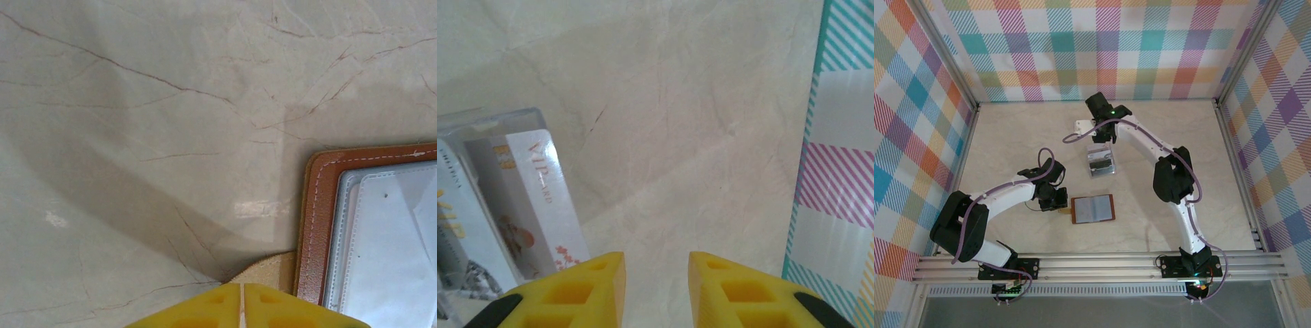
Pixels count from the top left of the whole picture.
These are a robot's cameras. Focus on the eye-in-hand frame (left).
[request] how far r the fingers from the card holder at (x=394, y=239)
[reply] ~67 mm.
